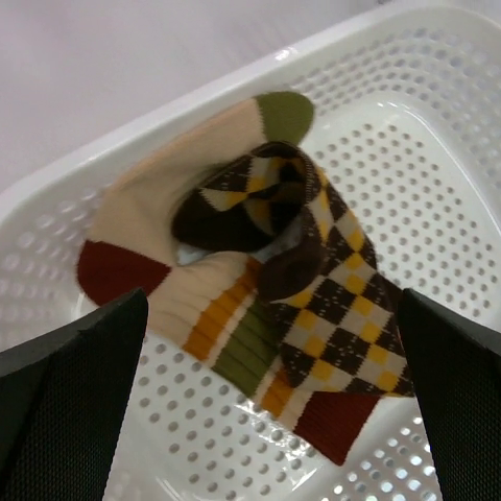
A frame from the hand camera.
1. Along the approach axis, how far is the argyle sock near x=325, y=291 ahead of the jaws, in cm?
5.8
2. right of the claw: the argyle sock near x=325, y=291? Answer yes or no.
Yes
